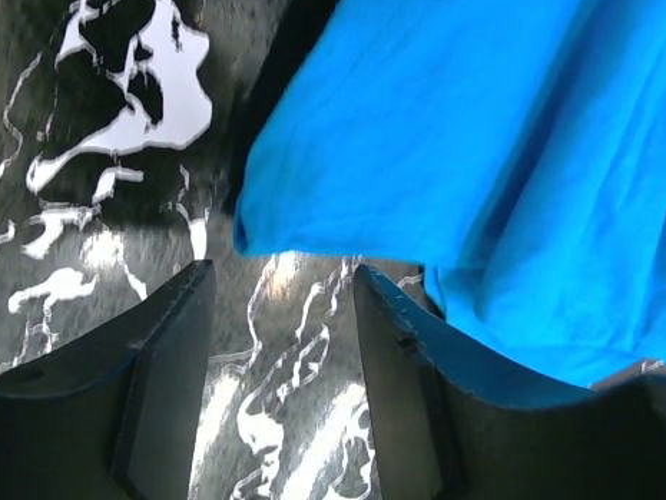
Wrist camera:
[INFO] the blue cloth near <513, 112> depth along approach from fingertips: 5.7 centimeters
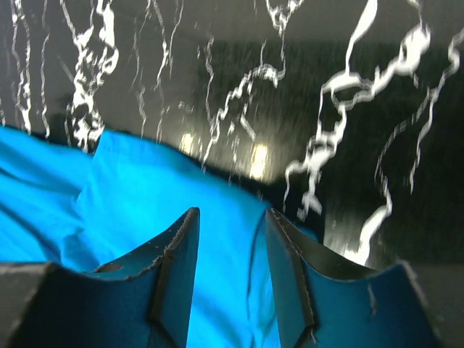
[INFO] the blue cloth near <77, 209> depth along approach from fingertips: 6.2 centimeters
